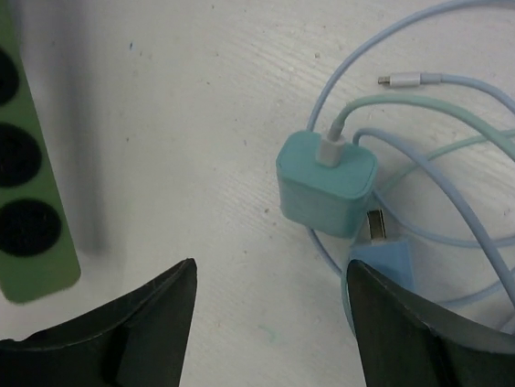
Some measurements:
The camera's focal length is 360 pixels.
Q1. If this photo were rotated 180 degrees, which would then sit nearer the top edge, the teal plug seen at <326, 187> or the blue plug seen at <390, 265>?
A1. The blue plug

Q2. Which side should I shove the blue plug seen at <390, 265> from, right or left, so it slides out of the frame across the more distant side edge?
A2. Right

